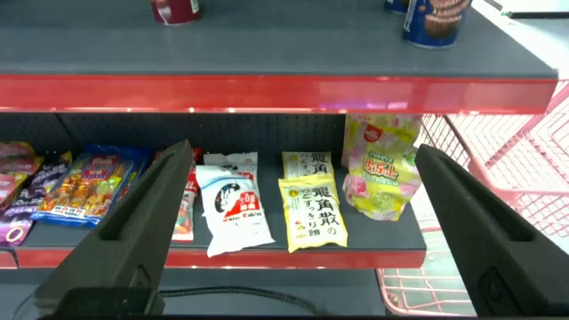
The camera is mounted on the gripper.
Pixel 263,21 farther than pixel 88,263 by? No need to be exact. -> 0.34 m
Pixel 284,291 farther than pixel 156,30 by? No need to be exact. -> 0.49 m
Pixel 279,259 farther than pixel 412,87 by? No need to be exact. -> 0.27 m
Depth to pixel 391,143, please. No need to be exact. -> 0.57 m
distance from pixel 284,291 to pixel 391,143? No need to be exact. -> 0.56 m
